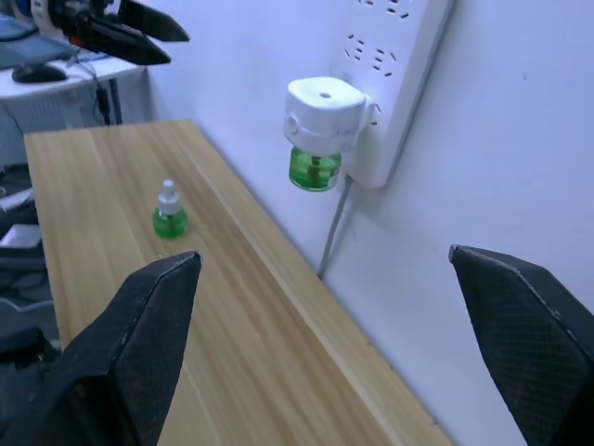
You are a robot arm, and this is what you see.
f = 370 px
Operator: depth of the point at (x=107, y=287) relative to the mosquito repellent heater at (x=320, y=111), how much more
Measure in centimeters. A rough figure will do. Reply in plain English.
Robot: Compared with the mosquito repellent heater at (x=320, y=111), the point at (x=107, y=287) is farther from the lens by 13 centimeters.
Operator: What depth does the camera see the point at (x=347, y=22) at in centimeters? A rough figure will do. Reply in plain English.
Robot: Measured from the camera, the point at (x=347, y=22) is 29 centimeters away.
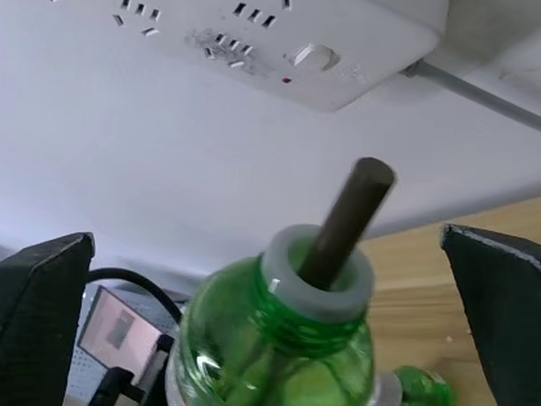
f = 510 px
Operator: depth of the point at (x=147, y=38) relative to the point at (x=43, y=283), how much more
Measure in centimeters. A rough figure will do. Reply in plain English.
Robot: Compared with the point at (x=43, y=283), the point at (x=147, y=38) is farther from the lens by 15 centimeters.
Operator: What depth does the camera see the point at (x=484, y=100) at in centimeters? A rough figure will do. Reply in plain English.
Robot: Measured from the camera, the point at (x=484, y=100) is 28 centimeters away.
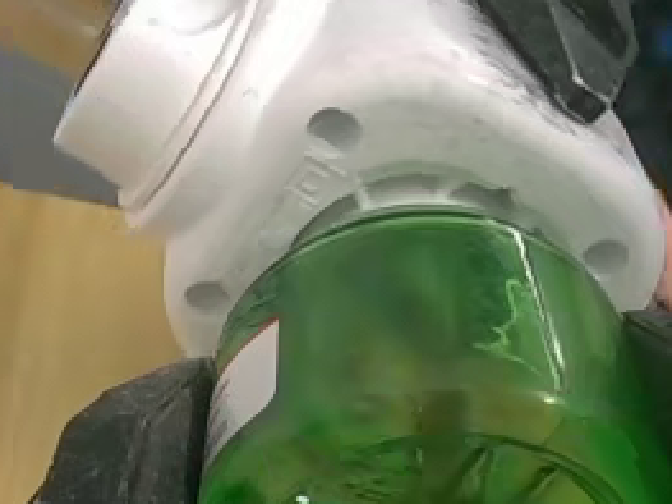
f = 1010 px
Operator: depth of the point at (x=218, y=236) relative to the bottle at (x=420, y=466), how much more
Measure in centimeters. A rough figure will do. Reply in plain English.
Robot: Compared with the bottle at (x=420, y=466), the point at (x=218, y=236) is farther from the lens by 3 centimeters.
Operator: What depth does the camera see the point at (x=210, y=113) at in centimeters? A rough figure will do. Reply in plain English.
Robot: Measured from the camera, the point at (x=210, y=113) is 11 centimeters away.
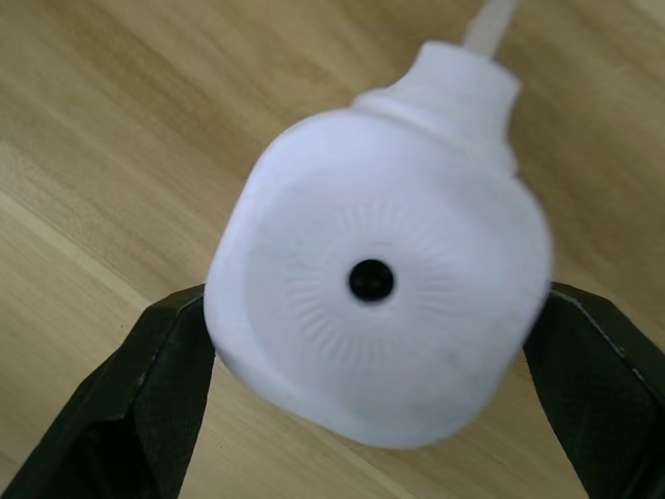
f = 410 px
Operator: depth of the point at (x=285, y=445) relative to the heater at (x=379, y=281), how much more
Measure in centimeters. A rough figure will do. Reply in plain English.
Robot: Compared with the heater at (x=379, y=281), the point at (x=285, y=445) is farther from the lens by 7 centimeters.
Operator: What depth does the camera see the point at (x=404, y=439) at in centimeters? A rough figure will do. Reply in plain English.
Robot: Measured from the camera, the point at (x=404, y=439) is 7 centimeters away.
